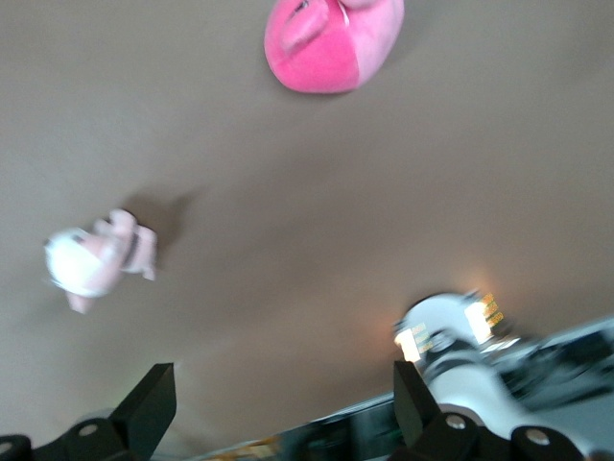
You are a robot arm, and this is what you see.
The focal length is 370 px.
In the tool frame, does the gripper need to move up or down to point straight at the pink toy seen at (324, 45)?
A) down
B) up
B
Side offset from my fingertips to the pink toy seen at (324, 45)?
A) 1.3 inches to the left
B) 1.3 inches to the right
B
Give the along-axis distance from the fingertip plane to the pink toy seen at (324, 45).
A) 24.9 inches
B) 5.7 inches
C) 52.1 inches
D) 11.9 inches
D
